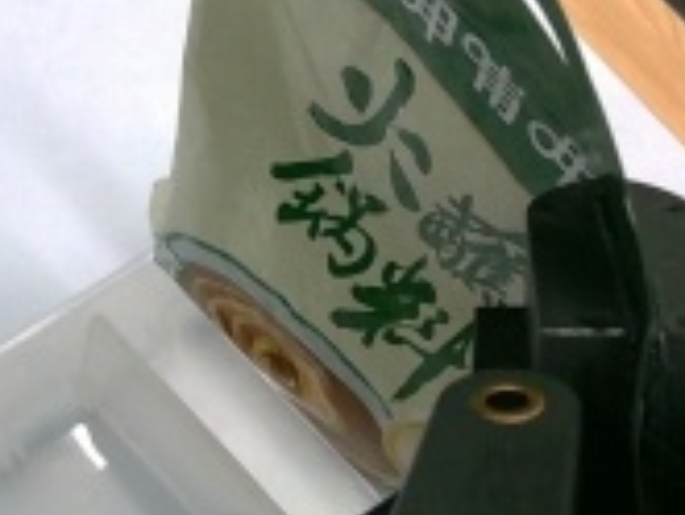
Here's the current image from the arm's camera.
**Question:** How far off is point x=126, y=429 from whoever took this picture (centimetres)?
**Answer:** 28.5 cm, roughly.

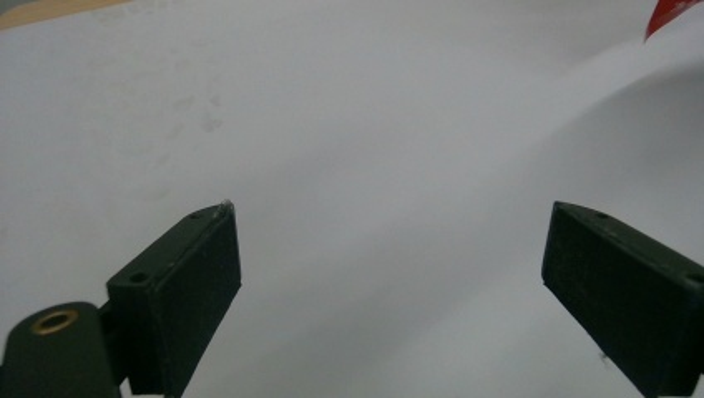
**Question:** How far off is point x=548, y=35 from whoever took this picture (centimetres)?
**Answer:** 28.3 cm, roughly.

